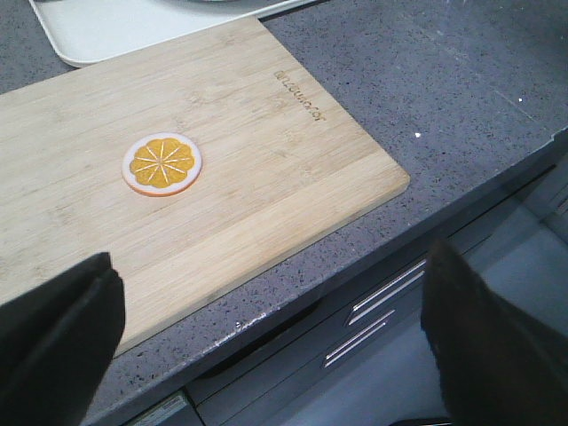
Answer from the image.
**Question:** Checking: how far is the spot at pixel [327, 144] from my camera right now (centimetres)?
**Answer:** The spot at pixel [327, 144] sits about 35 cm away.

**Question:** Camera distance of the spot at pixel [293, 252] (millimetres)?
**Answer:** Somewhere near 307 mm.

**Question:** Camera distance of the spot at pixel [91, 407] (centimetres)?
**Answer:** The depth is 25 cm.

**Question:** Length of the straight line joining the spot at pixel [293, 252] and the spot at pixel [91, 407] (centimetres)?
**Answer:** Roughly 15 cm.

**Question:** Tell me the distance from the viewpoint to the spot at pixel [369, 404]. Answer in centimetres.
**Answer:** 104 cm or so.

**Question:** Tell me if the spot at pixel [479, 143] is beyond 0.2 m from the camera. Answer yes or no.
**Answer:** yes

